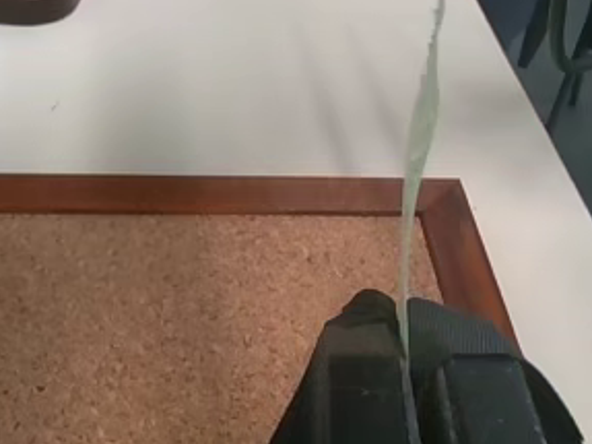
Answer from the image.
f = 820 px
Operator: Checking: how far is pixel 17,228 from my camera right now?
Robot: The depth is 25.3 centimeters.
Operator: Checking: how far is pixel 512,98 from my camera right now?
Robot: The depth is 35.7 centimeters.
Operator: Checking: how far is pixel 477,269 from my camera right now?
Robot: The depth is 24.7 centimeters.
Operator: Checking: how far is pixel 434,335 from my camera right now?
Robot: The depth is 7.9 centimeters.
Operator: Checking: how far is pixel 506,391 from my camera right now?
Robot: The depth is 7.0 centimeters.
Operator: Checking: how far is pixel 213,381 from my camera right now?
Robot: The depth is 21.3 centimeters.
